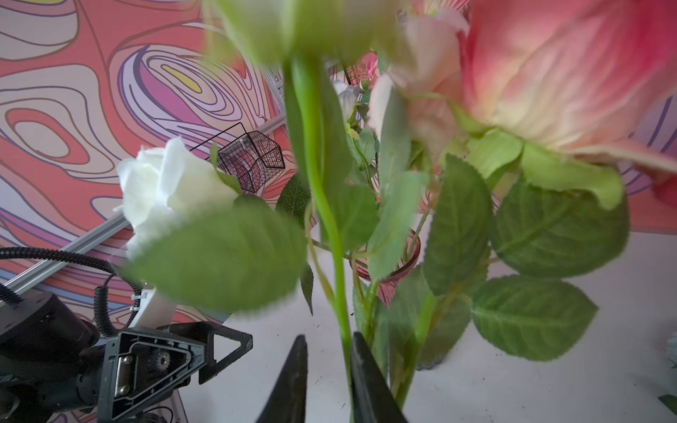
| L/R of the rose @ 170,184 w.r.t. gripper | left |
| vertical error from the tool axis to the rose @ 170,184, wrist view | 0.053 metres up |
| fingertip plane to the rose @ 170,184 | 0.031 metres |
